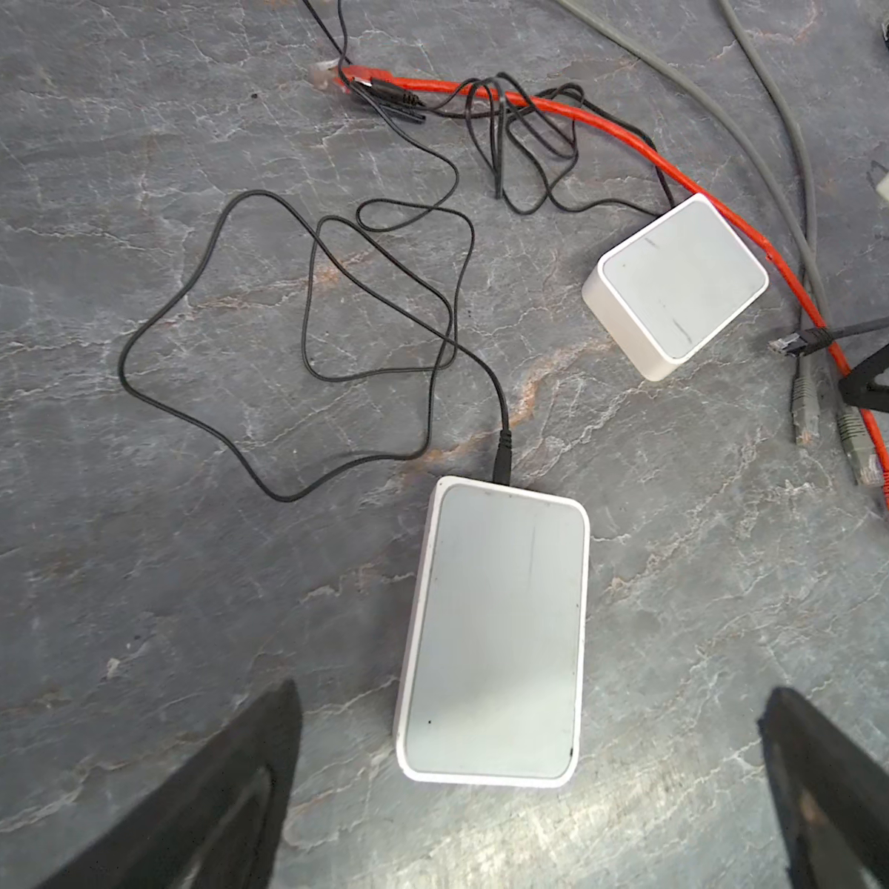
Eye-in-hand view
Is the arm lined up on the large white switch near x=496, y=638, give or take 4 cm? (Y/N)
N
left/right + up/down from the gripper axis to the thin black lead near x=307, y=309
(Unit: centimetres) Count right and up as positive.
[-9.6, 3.2]
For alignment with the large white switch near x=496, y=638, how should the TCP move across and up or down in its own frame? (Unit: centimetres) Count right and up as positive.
[-0.6, -6.7]
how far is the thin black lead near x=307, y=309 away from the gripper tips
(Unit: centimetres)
20.4
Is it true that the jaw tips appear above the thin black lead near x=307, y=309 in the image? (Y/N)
N
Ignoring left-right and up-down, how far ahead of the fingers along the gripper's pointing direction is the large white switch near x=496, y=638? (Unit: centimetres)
8.2
